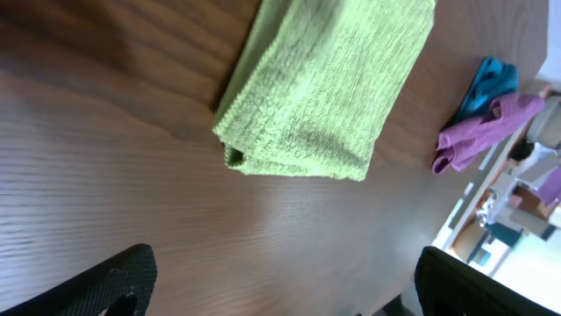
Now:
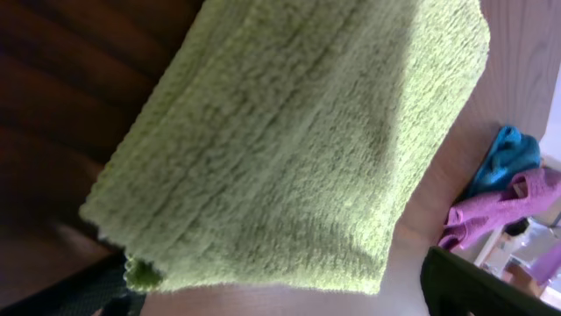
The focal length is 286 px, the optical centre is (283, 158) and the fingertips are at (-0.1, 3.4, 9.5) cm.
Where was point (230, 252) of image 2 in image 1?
[277, 145]
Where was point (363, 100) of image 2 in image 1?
[341, 61]
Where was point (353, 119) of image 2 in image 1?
[336, 73]
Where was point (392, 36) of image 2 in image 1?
[356, 19]
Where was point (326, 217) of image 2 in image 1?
[325, 131]
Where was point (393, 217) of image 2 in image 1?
[372, 134]
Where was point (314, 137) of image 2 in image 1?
[314, 86]
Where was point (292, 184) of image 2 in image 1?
[304, 112]
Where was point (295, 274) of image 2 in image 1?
[310, 158]
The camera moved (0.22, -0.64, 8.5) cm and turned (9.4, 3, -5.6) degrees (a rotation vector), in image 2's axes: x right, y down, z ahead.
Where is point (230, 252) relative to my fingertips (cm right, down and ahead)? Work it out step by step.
In image 1: (277, 145)
Lens distortion: small
With the camera's turn undone = (277, 145) rotated by (-9.4, -3, 5.6) degrees = (261, 191)
Shift in y = 191 - 252 = -61 px
Pixels from centre = 191 - 158 = 33 px
Depth = (focal length * move down - pixels from centre * move ahead) / shift = (286 * (-0.64) - 33 * 8.5) / (-61) = (-183.04 - 280.5) / (-61) = -463.54 / (-61) = 7.6 cm
Right of the camera = (x - centre x) * depth / focal length = (230 - 283) * 7.6 / 286 = -1.4 cm
Down from the camera = (y - centre y) * depth / focal length = (252 - 158) * 7.6 / 286 = 2.5 cm
From the fingertips = (right, down, depth) - fingertips = (-1.4, 2.5, 7.6) - (-0.1, 3.4, 9.5) = (-1.3, -0.9, -1.9) cm
Between the fingers? maybe
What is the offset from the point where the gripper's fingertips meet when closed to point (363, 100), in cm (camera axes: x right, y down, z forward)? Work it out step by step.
In image 1: (341, 61)
Lens distortion: small
With the camera's turn undone = (341, 61) rotated by (-9.4, -3, 5.6) degrees = (330, 117)
Shift in x = 330 - 363 = -33 px
Pixels from centre = 330 - 283 = 47 px
Depth = (focal length * move right - pixels from centre * move ahead) / shift = (286 * 0.22 - 47 * 8.5) / (-33) = (62.92 - 399.5) / (-33) = -336.58 / (-33) = 10.2 cm
Right of the camera = (x - centre x) * depth / focal length = (363 - 283) * 10.2 / 286 = 2.9 cm
Down from the camera = (y - centre y) * depth / focal length = (100 - 158) * 10.2 / 286 = -2.1 cm
From the fingertips = (right, down, depth) - fingertips = (2.9, -2.1, 10.2) - (-0.1, 3.4, 9.5) = (3.0, -5.5, 0.7) cm
Between the fingers? no
